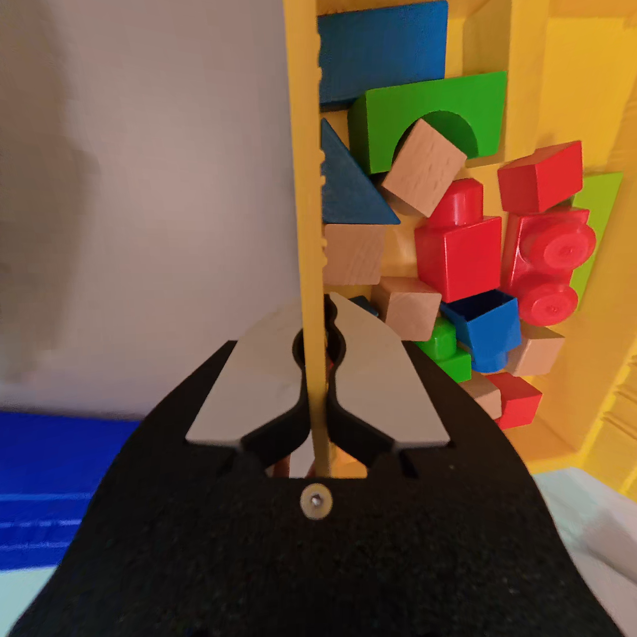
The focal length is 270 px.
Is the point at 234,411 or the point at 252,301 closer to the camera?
the point at 234,411

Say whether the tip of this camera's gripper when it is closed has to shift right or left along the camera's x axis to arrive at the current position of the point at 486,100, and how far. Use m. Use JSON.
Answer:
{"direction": "right", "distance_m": 0.071}

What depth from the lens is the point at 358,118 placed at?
0.115 metres

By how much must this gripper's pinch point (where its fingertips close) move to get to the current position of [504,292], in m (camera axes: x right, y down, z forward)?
(0.109, -0.004, 0.013)

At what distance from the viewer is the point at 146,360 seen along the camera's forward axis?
12.71 inches

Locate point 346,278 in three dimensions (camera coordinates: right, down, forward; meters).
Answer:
(0.014, -0.019, 0.131)

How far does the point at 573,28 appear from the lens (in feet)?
0.417

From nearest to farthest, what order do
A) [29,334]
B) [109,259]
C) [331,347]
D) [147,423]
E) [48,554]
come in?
[147,423]
[331,347]
[109,259]
[29,334]
[48,554]

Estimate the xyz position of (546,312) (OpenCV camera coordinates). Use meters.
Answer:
(0.132, -0.004, 0.154)

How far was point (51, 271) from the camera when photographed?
0.812 feet

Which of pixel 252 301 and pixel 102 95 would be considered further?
pixel 252 301

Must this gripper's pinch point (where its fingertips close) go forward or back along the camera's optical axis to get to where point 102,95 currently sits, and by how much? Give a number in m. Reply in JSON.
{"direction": "forward", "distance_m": 0.044}

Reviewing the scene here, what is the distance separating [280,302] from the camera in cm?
31.1

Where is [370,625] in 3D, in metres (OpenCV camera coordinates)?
(0.007, 0.042, 0.037)

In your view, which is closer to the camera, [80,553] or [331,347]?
[80,553]

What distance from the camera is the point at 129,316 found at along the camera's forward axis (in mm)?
287

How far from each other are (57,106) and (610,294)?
0.389 m

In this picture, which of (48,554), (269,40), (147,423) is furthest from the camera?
(48,554)

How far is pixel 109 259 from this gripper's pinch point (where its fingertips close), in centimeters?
22.8

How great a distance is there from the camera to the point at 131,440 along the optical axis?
6.3 cm

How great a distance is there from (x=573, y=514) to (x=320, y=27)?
2.267 feet

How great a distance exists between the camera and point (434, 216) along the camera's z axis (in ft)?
0.464

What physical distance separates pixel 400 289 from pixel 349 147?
0.248 feet

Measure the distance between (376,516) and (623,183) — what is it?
8.96 inches

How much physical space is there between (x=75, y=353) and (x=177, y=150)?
25.3 cm

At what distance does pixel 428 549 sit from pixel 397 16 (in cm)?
17.1

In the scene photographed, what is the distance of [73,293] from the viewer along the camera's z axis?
0.861 ft
